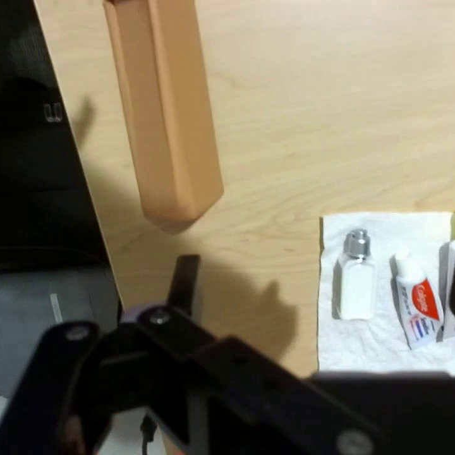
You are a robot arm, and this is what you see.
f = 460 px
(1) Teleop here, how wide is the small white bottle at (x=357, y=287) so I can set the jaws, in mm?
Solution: About 31 mm
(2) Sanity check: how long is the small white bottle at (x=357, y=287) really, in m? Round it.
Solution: About 0.08 m
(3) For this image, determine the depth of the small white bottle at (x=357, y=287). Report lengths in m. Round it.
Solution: About 0.42 m
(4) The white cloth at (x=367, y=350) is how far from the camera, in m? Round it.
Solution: About 0.44 m
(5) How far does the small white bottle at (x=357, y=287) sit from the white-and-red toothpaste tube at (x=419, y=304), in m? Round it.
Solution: About 0.05 m
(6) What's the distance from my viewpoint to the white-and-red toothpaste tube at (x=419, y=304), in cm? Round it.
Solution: About 41 cm
